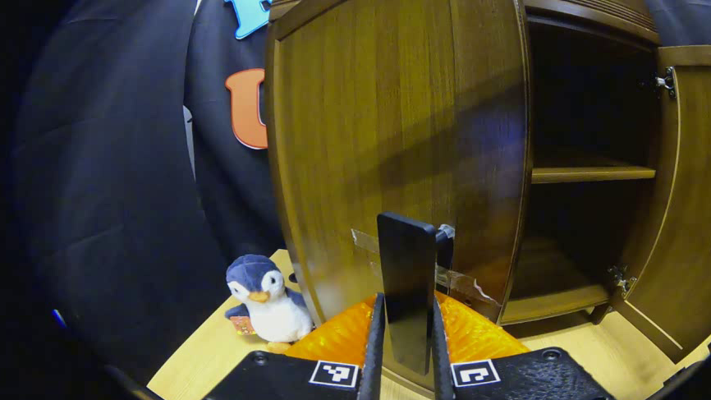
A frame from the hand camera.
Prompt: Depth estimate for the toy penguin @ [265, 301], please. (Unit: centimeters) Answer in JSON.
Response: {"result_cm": 38.3}

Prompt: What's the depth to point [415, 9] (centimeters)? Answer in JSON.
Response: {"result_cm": 10.3}

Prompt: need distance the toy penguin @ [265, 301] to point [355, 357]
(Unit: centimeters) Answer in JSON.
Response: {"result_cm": 35.9}

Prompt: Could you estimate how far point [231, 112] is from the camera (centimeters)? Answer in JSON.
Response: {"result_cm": 64.3}

